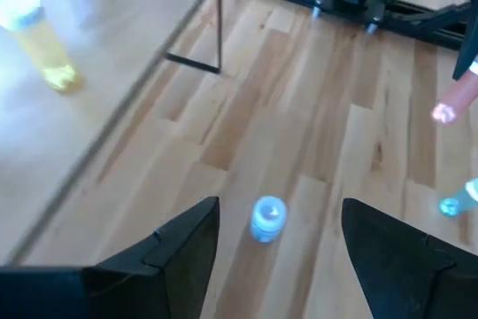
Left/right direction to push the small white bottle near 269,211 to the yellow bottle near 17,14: left.
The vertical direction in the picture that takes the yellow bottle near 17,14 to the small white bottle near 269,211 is down.
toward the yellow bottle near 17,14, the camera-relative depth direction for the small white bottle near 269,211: closer
